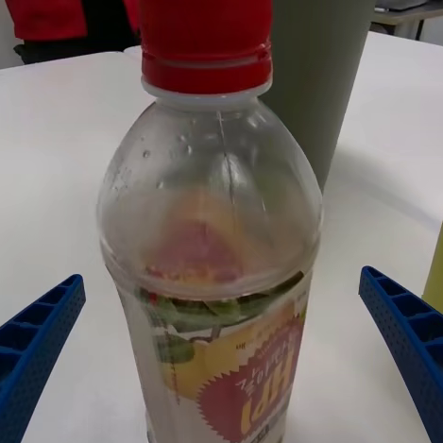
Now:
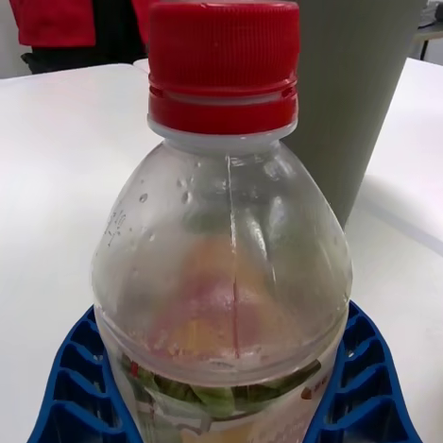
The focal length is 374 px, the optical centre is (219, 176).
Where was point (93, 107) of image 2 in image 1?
[84, 94]
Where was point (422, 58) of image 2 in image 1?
[418, 37]
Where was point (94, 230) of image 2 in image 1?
[88, 205]
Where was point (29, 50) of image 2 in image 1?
[21, 42]
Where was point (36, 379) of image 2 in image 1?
hidden
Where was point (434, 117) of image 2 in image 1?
[416, 92]
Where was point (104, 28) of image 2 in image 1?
[93, 18]
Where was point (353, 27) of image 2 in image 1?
out of view
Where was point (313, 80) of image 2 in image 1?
[279, 50]
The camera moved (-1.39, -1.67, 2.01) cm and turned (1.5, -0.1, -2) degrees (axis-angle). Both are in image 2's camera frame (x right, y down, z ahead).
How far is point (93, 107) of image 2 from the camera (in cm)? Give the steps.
Match in image 1: (84, 94)
Lens distortion: small
Without the rotation = (84, 94) rotated by (-1.5, 0.1, 2) degrees = (88, 100)
Disparity in y = 100 − 107 = -7 px, too small to triangulate
Estimated depth ≈ 61.2 cm
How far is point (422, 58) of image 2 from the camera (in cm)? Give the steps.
Match in image 1: (418, 37)
Lens distortion: small
Without the rotation = (418, 37) rotated by (-1.5, 0.1, 2) degrees = (422, 55)
Disparity in y = 55 − 58 = -3 px, too small to triangulate
Estimated depth ≈ 263.9 cm
